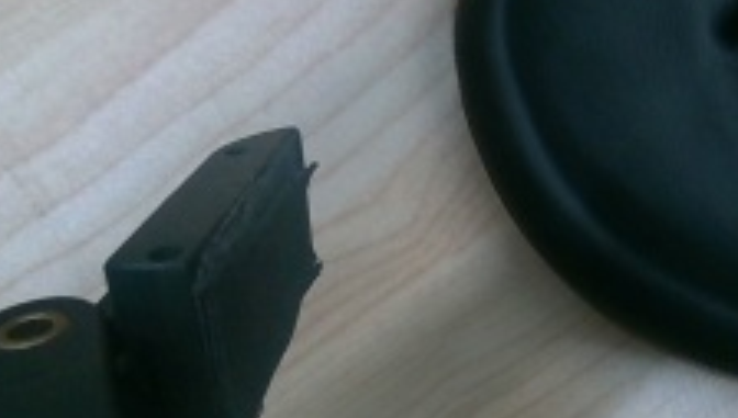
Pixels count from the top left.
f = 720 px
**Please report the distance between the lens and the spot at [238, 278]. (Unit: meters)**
0.085 m.

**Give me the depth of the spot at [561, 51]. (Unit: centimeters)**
14.0 cm.

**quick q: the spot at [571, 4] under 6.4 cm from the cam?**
No.

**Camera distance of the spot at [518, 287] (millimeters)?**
142 mm.

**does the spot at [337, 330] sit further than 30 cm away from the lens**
No.

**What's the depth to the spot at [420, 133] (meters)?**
0.150 m.

